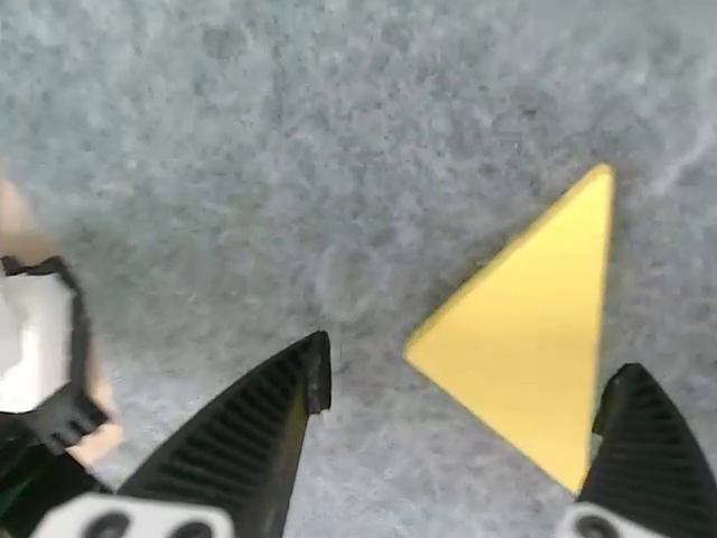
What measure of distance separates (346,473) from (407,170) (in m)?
0.114

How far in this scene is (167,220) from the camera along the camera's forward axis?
0.510 ft

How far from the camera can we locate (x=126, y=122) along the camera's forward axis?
14.5 centimetres

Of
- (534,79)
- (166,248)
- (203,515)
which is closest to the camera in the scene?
(203,515)

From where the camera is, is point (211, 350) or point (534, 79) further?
point (211, 350)

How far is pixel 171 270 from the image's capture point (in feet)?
0.536

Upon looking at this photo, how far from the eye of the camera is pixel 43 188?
16.2 cm

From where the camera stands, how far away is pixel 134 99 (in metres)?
0.141

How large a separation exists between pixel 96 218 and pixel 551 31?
0.463 feet

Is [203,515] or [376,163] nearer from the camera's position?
[203,515]

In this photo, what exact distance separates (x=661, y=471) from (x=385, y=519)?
128 mm

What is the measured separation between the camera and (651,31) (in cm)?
10.6

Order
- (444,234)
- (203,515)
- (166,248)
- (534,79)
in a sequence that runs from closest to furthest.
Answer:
(203,515)
(534,79)
(444,234)
(166,248)

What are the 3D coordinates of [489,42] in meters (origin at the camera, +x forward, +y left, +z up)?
(0.114, -0.027, 0.051)

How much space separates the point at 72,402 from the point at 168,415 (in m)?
0.036

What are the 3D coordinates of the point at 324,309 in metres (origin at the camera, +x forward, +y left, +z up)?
(0.156, 0.014, -0.012)

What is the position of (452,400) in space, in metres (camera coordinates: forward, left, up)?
(0.158, -0.026, -0.041)

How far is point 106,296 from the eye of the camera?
17.5 centimetres

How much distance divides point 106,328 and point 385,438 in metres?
0.106

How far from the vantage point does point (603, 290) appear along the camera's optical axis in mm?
132

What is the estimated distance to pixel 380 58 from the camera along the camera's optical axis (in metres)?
0.121

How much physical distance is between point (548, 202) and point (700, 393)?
69mm

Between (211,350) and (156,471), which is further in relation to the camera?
(211,350)
